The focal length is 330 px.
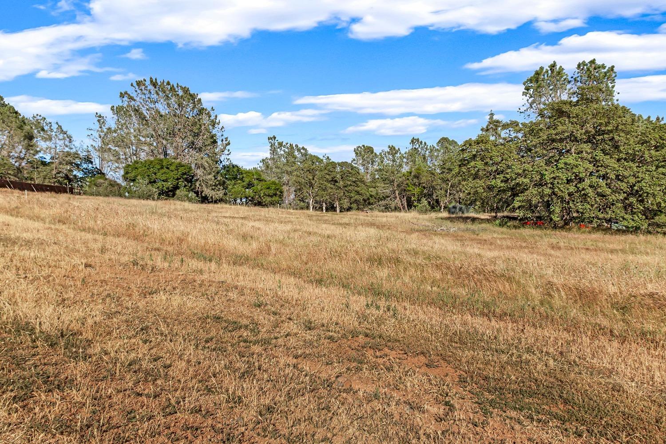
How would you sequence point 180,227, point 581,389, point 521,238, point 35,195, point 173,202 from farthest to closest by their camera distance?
point 173,202 → point 35,195 → point 521,238 → point 180,227 → point 581,389

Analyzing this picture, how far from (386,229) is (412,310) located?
62.9 feet

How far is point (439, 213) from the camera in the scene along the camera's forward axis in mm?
50500

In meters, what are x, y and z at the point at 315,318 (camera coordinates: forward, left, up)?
(6.65, 0.34, -1.93)

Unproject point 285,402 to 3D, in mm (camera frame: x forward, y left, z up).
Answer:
(3967, 565, -2150)

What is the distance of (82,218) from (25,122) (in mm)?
63353

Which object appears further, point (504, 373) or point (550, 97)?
point (550, 97)

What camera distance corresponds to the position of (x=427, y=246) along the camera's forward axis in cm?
1505

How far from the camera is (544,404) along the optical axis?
4191 millimetres

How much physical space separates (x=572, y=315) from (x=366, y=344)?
507 cm

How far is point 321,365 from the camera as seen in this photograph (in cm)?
491

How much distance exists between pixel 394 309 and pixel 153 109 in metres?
65.7

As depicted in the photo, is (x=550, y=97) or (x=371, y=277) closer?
(x=371, y=277)

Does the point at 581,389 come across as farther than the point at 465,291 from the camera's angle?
No

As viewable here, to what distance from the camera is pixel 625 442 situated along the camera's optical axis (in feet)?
11.7

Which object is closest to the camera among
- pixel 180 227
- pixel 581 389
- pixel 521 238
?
pixel 581 389

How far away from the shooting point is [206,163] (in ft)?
186

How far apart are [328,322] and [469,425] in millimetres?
3217

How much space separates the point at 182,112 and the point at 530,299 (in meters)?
64.0

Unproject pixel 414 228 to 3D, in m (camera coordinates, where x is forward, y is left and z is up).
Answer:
(27.25, -6.69, -0.51)

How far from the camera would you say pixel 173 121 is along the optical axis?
59094 millimetres

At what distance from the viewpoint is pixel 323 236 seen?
58.9ft

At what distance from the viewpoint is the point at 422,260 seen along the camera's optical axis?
11.9m
